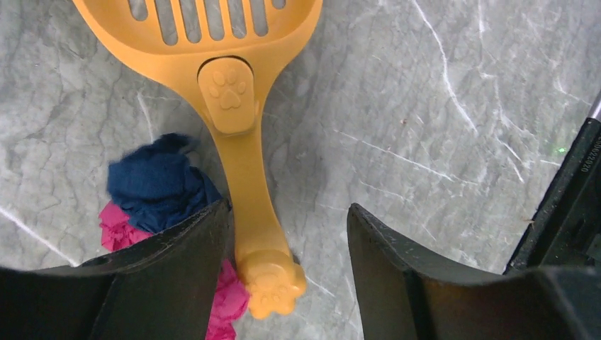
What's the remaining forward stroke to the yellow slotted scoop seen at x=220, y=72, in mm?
19 mm
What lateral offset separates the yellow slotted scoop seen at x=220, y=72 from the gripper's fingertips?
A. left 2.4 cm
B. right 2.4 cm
A. left 2.4 cm
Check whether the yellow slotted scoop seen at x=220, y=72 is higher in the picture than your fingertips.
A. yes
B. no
A. yes
